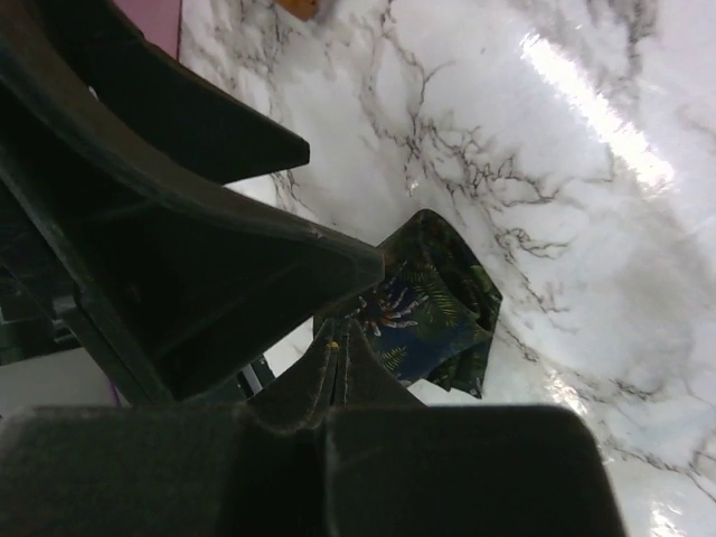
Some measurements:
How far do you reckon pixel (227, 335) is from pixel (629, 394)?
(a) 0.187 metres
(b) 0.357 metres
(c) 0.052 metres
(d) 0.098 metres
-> a
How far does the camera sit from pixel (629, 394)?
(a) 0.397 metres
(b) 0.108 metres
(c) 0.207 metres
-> c
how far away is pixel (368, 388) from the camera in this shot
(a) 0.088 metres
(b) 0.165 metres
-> a
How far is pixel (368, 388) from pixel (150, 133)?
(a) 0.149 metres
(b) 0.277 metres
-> a
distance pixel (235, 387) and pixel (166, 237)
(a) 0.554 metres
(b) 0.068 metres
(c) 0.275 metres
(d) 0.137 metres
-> c
